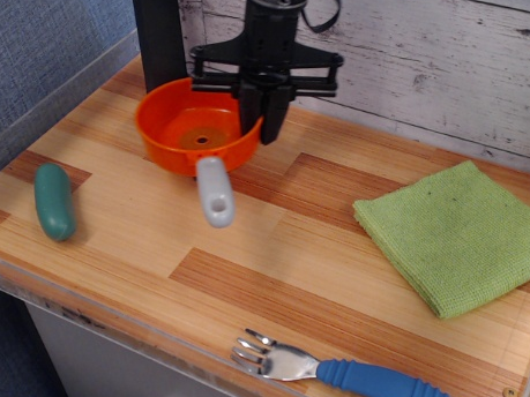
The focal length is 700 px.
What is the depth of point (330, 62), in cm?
47.0
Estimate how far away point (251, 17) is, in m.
0.45
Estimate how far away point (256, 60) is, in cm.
45.7
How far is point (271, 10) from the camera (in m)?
0.42
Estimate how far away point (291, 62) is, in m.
0.46
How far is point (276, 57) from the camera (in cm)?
45.7
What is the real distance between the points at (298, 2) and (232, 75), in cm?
7.3
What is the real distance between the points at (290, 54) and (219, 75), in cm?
5.1
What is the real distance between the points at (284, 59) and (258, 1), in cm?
4.6
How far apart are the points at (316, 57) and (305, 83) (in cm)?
2.0
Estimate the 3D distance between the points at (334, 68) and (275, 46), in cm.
4.9
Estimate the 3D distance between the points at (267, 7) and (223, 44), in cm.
5.4
